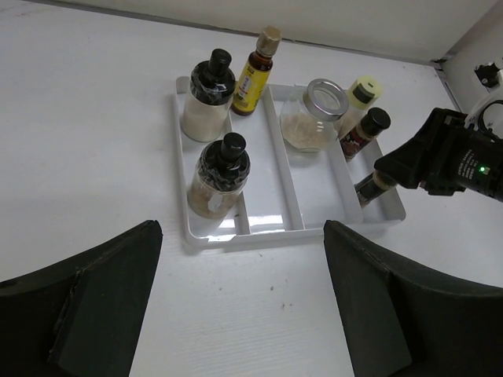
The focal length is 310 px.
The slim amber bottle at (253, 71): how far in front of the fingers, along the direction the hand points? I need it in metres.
0.332 m.

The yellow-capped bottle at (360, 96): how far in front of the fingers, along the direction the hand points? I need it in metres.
0.343 m.

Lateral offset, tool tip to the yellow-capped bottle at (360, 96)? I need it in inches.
7.0 in to the right.

